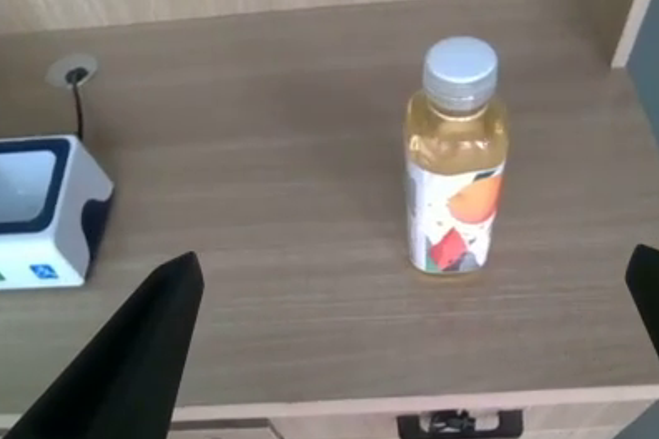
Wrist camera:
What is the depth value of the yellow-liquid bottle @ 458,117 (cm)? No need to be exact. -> 31
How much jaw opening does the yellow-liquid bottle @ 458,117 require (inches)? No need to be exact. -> 2
